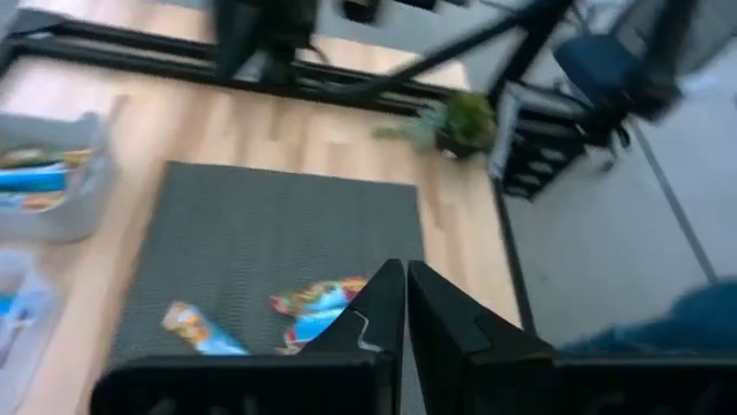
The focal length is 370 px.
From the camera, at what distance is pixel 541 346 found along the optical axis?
61 millimetres

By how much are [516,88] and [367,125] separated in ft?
0.805

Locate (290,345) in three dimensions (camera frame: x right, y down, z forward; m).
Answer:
(-0.088, 0.146, 0.405)

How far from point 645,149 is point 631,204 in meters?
0.497

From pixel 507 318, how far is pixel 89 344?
484 millimetres

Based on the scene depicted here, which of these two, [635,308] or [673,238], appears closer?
[635,308]

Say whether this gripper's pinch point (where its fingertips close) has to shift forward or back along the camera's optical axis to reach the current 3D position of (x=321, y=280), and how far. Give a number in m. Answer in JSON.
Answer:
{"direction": "forward", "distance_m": 0.355}

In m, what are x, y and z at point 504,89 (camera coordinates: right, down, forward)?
(0.214, -0.196, 0.598)

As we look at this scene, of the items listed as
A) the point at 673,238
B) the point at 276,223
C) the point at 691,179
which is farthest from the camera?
the point at 691,179

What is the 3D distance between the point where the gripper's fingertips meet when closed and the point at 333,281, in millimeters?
363

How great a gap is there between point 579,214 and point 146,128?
181.0 cm

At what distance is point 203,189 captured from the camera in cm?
49.0

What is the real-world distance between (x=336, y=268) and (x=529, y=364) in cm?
44.5

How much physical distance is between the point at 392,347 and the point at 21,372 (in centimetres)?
43.6

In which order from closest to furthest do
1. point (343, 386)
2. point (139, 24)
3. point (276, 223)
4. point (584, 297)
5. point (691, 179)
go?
point (343, 386) → point (276, 223) → point (139, 24) → point (584, 297) → point (691, 179)

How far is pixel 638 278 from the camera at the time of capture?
165.0 centimetres

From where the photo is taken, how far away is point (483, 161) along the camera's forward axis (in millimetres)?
636

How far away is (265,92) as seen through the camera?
0.602 metres

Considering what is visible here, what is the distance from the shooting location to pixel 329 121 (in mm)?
603

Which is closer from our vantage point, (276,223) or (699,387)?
(699,387)

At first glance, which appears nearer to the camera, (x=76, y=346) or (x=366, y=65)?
(x=76, y=346)

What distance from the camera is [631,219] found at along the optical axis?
1829 mm

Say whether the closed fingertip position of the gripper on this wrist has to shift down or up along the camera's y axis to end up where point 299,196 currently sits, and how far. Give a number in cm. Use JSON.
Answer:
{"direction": "up", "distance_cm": 3.9}

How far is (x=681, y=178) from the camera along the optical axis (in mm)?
2082

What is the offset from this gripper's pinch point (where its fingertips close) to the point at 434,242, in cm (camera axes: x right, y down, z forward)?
(7.9, 2.6, 42.1)

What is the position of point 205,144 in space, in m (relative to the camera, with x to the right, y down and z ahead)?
(-0.236, -0.094, 0.527)

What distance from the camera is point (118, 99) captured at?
0.531 metres
